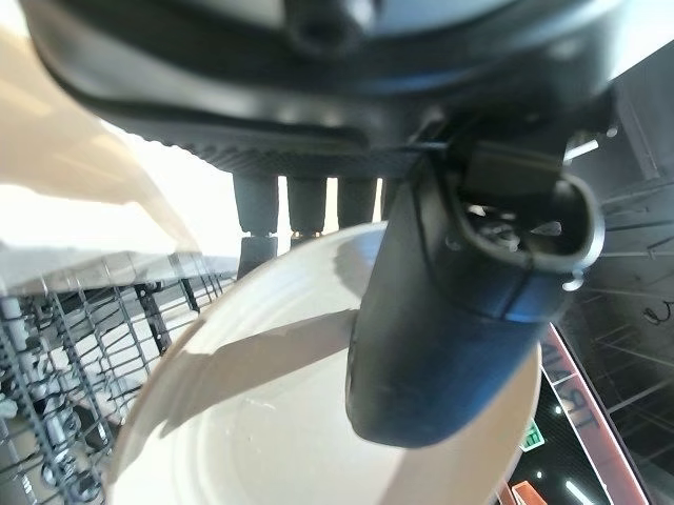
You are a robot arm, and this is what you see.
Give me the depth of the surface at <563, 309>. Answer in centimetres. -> 6
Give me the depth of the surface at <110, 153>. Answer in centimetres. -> 15
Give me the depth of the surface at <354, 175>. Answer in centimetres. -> 8
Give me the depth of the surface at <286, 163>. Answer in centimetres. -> 7
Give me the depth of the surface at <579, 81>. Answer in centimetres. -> 5
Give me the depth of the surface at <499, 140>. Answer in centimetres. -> 6
